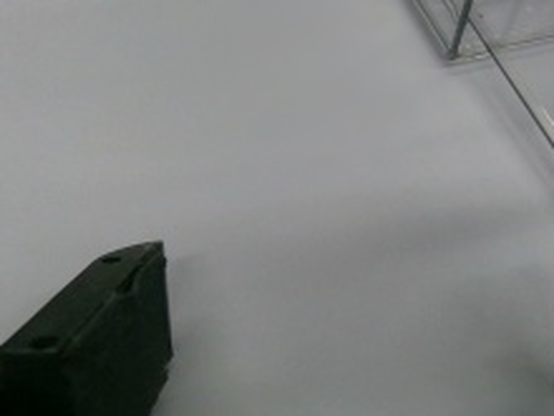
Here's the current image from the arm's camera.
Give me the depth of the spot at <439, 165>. ~13.2 centimetres.
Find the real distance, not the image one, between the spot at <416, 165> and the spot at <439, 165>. ~0.6 centimetres.
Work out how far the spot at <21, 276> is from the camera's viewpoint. ~12.0 centimetres.
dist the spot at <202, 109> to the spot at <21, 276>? ~5.8 centimetres.
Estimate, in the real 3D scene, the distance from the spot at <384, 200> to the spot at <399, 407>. ~4.7 centimetres.
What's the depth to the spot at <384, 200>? ~12.7 centimetres.
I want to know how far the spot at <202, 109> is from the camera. ~14.3 centimetres.
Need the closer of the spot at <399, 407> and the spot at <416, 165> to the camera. The spot at <399, 407>.
